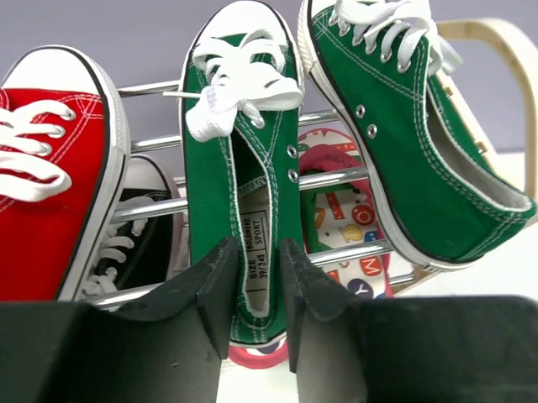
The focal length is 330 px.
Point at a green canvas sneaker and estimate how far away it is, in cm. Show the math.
Position in the image: (244, 69)
Opposite edges: (186, 173), (298, 174)
Apparent span = √((298 − 186)² + (174 − 173)²) = 112 px
Actual span ≈ 5.7 cm
Depth = focal length × actual span ÷ apparent span = 330 × 5.7 ÷ 112 = 16.8 cm
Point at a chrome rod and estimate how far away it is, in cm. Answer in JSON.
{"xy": [157, 209], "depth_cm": 22.6}
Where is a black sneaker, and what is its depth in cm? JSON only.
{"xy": [139, 249], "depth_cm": 32.8}
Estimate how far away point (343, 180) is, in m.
0.242
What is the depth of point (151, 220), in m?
0.350
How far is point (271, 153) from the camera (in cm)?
16.1
